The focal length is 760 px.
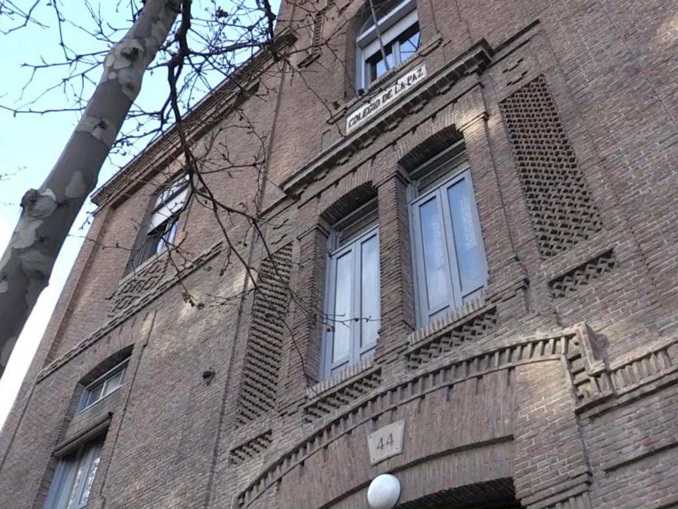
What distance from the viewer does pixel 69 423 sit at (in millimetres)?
12333

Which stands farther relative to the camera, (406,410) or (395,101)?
(395,101)

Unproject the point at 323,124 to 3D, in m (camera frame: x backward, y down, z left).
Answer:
(-11.98, -2.05, 0.23)

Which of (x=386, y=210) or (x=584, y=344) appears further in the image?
(x=386, y=210)

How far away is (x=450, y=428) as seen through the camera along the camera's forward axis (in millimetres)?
6160

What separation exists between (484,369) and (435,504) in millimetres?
1171

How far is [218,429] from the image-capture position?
8.78 m

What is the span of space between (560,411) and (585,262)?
148 centimetres

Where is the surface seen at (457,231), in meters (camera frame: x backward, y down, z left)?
(-8.42, -0.25, -1.32)

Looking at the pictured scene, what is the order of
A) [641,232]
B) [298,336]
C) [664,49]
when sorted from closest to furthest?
[641,232]
[664,49]
[298,336]

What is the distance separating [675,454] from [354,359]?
13.4 feet

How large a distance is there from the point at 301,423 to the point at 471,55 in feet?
16.2

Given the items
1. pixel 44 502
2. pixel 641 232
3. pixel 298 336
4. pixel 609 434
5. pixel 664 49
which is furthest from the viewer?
pixel 44 502

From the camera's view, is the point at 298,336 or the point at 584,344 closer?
the point at 584,344

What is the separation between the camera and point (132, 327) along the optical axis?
1237 cm

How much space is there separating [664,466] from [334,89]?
9126mm

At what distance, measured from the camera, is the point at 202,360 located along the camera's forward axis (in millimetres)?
10067

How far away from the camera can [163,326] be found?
11.6 meters

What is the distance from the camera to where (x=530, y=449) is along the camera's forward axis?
18.2 feet

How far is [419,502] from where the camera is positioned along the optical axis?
20.3ft

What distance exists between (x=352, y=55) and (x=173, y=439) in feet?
24.7

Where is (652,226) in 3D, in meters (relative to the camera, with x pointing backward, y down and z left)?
(-6.13, -0.23, -2.59)

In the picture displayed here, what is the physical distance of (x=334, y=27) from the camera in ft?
47.2
